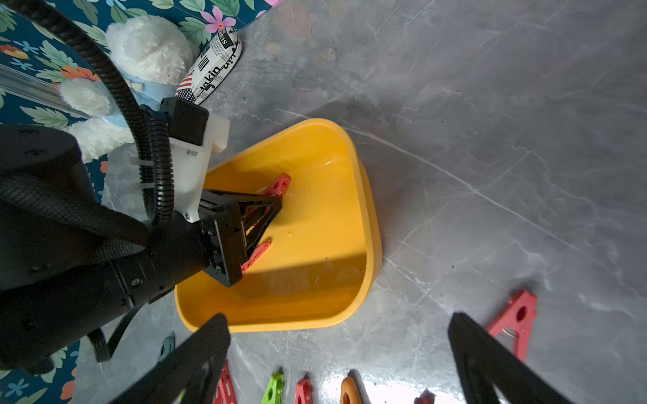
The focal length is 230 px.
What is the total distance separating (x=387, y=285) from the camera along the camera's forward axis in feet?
0.709

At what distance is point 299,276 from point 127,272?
15.4cm

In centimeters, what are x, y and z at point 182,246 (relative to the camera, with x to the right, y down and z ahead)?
(-11.0, 3.4, 16.6)

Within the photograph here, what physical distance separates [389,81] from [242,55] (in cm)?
27.5

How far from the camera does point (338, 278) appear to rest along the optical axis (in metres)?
0.235

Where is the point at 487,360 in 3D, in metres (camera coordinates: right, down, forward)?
(0.046, 0.045, 0.067)

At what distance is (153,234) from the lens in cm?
15.5

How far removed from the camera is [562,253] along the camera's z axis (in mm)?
165

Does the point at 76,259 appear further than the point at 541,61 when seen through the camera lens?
No

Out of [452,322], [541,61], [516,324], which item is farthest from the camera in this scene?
[541,61]

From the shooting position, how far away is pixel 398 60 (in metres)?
0.249

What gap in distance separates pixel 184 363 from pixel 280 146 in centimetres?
18.4

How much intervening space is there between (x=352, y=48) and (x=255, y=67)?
17.1 centimetres

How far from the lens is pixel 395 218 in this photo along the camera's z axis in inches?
8.79

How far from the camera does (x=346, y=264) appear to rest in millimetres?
234

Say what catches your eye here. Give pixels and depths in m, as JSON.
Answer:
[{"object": "red clothespin", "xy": [280, 184], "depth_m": 0.271}]

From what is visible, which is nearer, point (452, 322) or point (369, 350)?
point (452, 322)

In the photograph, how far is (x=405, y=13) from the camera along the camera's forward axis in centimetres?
25.4
